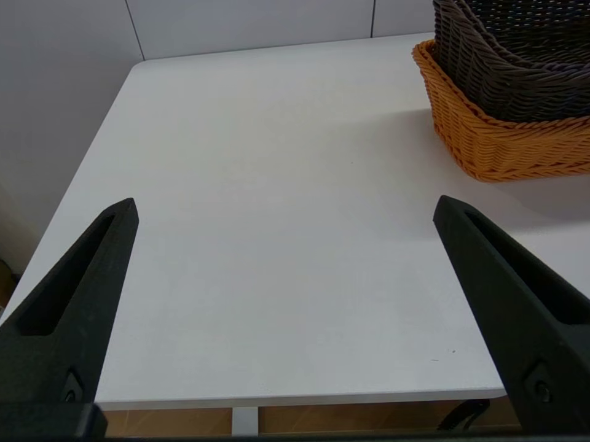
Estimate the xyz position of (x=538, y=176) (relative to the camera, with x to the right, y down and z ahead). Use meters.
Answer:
(0.247, -0.045, 0.424)

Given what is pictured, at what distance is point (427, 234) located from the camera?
1.246 ft

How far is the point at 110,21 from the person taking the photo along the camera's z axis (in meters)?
0.620

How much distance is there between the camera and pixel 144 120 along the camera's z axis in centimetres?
53.2

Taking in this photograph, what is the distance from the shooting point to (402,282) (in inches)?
13.53

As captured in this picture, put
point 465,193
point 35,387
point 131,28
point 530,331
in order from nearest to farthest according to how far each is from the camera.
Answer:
point 35,387
point 530,331
point 465,193
point 131,28

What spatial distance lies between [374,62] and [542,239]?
373 mm

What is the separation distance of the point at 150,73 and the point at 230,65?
0.131 metres

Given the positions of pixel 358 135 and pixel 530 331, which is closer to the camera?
pixel 530 331

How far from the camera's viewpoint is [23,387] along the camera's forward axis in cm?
6.0

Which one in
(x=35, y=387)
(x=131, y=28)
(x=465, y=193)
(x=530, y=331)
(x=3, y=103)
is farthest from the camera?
(x=3, y=103)

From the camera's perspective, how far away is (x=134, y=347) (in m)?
0.304

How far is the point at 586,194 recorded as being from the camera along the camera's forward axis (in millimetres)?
412

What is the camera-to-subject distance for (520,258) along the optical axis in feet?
0.315

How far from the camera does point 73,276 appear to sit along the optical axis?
3.42 inches

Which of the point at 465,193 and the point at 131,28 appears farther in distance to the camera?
the point at 131,28

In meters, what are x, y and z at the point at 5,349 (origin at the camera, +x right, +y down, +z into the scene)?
(-0.052, 0.023, 0.066)

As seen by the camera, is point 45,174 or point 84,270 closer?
point 84,270

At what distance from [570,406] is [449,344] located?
0.815 ft

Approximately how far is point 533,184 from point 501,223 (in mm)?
72

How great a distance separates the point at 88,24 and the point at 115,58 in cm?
6.4

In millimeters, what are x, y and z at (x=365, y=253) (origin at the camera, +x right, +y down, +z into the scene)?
(63, 29, 366)
